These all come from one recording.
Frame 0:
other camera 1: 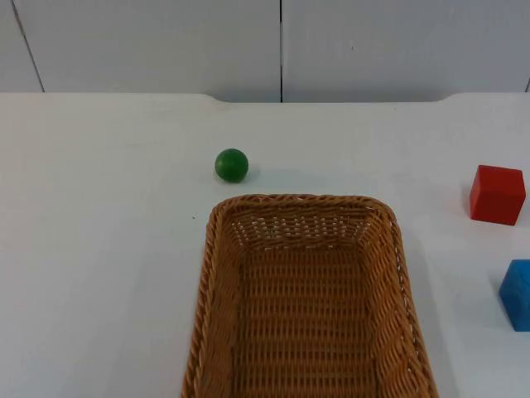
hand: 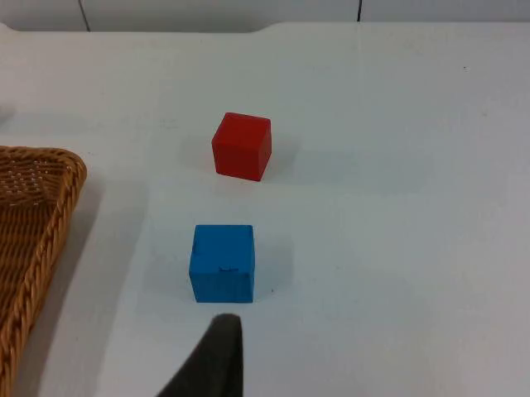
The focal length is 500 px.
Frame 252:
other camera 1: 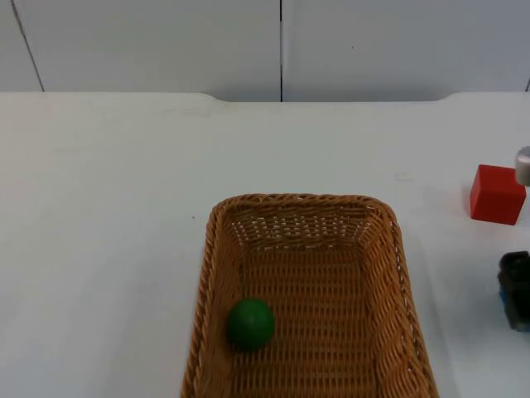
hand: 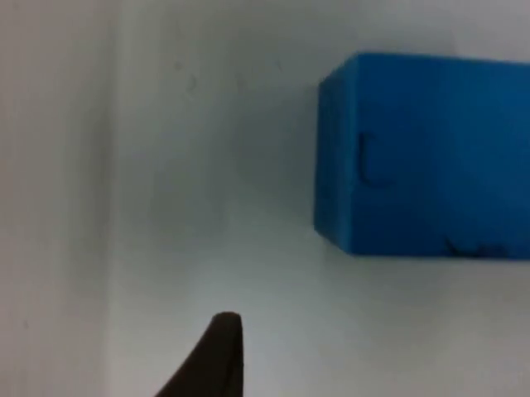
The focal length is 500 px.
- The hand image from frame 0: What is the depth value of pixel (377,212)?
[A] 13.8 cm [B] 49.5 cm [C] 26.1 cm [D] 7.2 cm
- B
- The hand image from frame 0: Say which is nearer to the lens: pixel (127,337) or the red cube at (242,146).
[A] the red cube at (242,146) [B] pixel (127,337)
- B
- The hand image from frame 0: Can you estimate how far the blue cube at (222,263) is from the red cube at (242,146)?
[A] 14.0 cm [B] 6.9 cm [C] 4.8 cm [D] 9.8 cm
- A
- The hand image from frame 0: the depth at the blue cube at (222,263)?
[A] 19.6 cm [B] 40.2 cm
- B
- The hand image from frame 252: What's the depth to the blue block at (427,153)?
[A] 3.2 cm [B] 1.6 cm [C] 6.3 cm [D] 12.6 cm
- D
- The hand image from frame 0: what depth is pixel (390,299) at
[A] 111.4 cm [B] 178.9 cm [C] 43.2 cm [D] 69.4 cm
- C
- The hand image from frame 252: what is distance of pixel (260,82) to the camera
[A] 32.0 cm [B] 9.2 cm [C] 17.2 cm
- C
